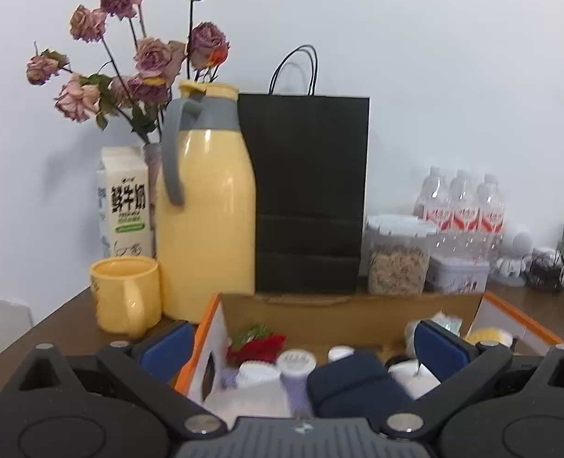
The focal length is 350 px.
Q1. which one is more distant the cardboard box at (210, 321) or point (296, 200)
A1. point (296, 200)

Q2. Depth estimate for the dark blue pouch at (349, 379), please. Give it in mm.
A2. 258

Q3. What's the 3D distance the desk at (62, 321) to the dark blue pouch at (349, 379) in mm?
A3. 391

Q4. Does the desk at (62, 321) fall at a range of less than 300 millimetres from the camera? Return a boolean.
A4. false

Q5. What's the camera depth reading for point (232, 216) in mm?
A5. 441

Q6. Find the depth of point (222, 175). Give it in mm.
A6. 425

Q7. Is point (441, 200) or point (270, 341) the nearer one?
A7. point (270, 341)

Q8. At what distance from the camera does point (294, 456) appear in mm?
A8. 49

